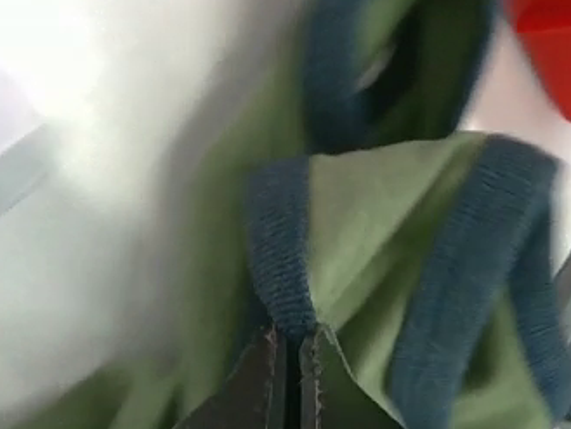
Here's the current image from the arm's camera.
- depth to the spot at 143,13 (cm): 16.5
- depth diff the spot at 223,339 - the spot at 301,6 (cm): -3.8
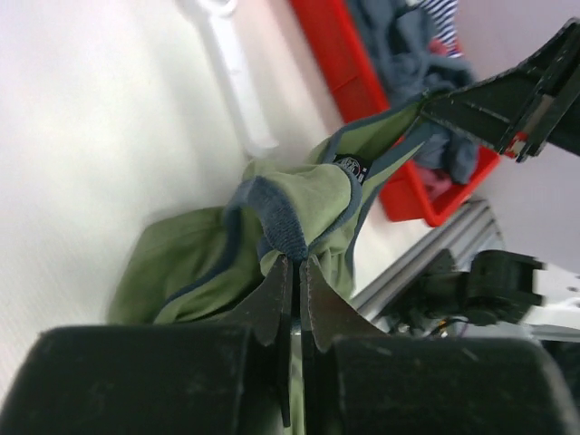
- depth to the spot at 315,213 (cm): 14.7
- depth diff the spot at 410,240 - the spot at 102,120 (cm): 24.4
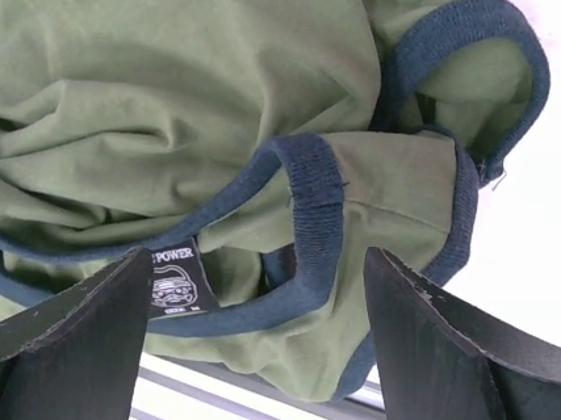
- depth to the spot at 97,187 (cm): 21.4
